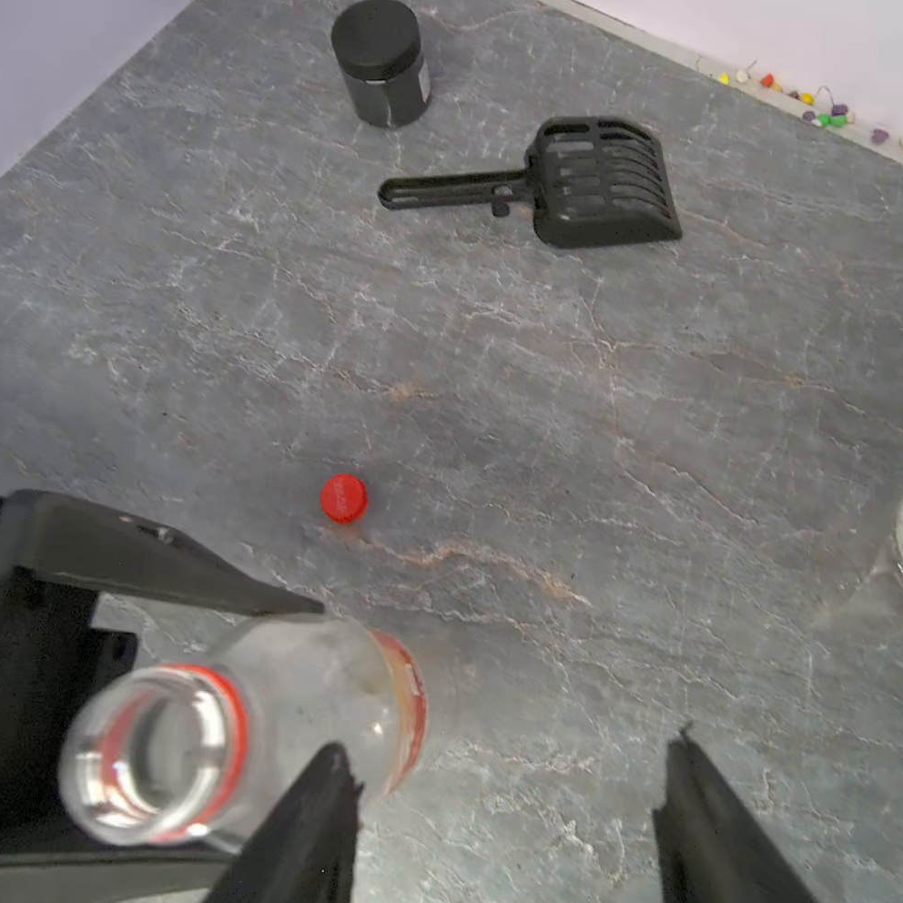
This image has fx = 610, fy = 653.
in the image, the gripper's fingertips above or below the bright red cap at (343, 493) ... below
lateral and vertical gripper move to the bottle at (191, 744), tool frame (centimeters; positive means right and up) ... [-6.9, -2.8]
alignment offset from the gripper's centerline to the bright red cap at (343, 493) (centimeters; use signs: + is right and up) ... [-10.7, -12.3]
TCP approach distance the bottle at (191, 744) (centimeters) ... 2.8
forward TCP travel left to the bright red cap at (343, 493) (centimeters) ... 27.9
